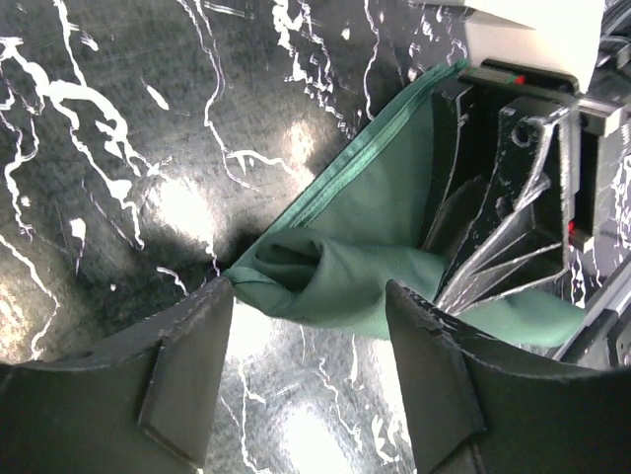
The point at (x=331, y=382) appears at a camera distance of two hundred twelve millimetres.
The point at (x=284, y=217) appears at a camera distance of one hundred eighty-seven millimetres.
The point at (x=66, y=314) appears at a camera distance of one hundred forty-four millimetres.
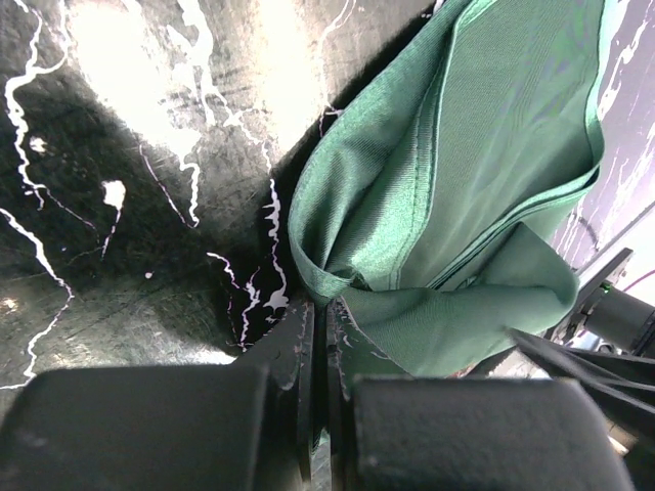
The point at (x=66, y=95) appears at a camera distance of eighty-two millimetres.
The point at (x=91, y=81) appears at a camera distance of eighty-three millimetres.
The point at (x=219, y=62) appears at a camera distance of ninety-eight millimetres.
